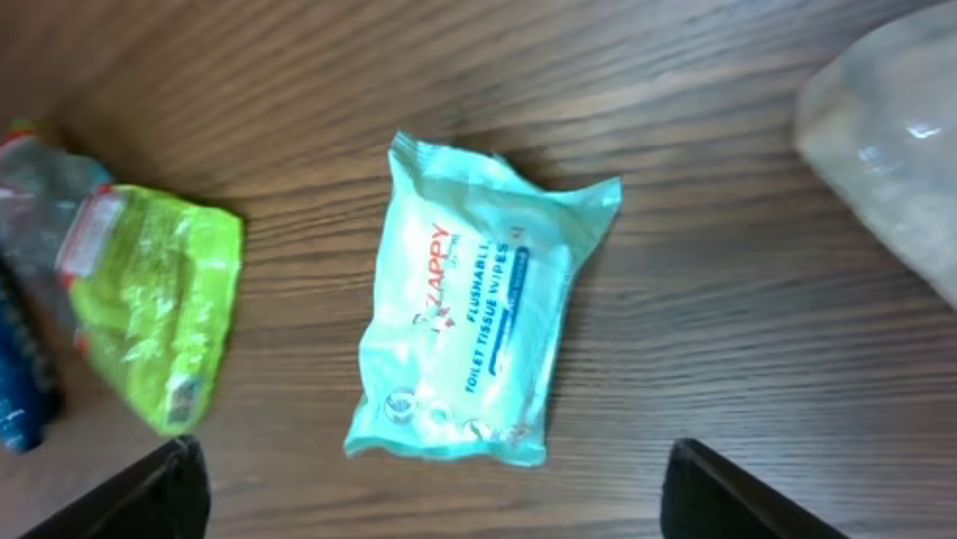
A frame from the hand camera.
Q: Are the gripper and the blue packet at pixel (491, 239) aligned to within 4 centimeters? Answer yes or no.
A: yes
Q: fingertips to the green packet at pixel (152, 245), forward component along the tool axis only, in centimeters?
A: The fingertips would draw level with the green packet at pixel (152, 245) after a forward move of 21.2 centimeters.
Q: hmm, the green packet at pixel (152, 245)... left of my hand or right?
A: The side of the gripper that the green packet at pixel (152, 245) is on is the left.
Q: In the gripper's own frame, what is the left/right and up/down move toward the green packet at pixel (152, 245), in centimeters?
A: The sideways and vertical offset from the gripper's axis to the green packet at pixel (152, 245) is 14.2 centimeters to the left and 6.0 centimeters down.
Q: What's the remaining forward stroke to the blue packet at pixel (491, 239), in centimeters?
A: Only counting the approach direction, the blue packet at pixel (491, 239) is forward of the fingertip plane by 11.6 centimeters.
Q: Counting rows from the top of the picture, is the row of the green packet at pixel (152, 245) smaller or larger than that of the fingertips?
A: The row number is smaller for the green packet at pixel (152, 245).
